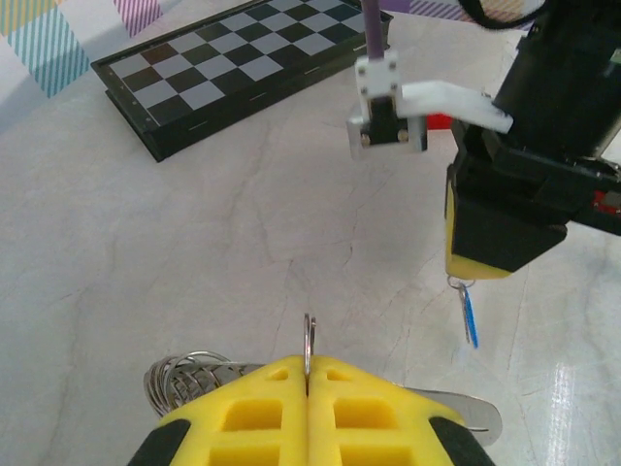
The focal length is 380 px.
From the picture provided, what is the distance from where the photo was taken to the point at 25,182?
421 mm

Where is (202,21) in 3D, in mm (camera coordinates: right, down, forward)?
(-143, -295, 525)

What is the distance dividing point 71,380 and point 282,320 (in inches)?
6.58

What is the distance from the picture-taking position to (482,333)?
288mm

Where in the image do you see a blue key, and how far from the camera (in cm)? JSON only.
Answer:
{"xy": [468, 313], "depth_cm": 26.3}

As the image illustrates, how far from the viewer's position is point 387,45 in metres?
0.532

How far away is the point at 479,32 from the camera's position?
0.543 metres

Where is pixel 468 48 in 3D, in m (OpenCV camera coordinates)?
(0.225, -0.257, 0.521)

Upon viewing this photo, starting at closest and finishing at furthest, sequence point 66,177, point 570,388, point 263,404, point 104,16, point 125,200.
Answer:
1. point 263,404
2. point 570,388
3. point 125,200
4. point 66,177
5. point 104,16

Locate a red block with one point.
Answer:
(441, 120)

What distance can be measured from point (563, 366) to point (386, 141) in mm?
217

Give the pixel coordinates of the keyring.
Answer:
(309, 335)

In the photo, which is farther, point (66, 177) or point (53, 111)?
point (53, 111)

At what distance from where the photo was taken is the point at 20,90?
0.495 meters

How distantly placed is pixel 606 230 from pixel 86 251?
39.1 centimetres

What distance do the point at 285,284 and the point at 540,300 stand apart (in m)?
0.206

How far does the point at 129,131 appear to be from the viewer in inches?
18.17

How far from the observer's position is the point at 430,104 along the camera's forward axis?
179mm

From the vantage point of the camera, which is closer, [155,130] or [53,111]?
[155,130]

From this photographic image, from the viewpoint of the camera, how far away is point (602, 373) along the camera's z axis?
26.6 cm
